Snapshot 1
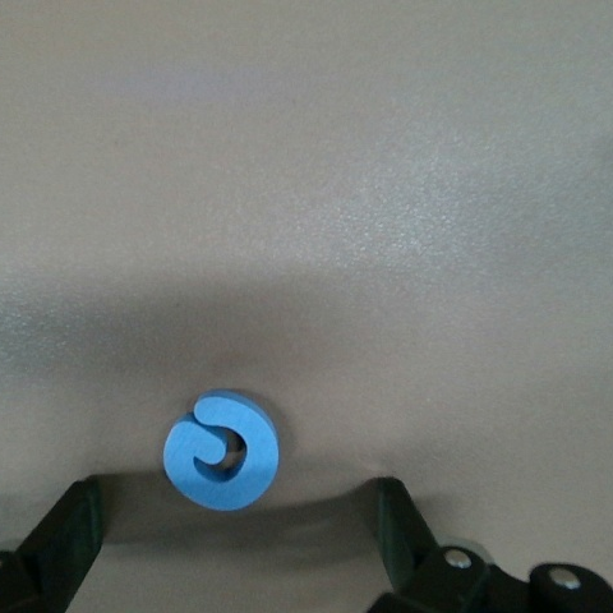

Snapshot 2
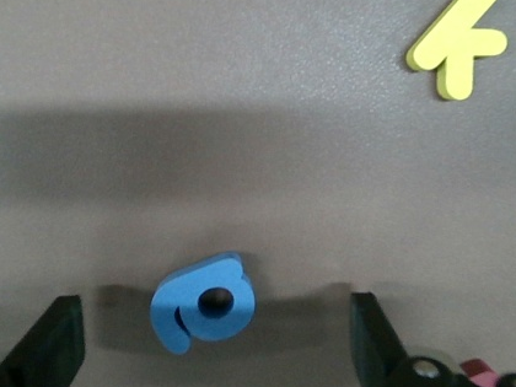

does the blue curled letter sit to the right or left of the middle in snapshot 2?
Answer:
left
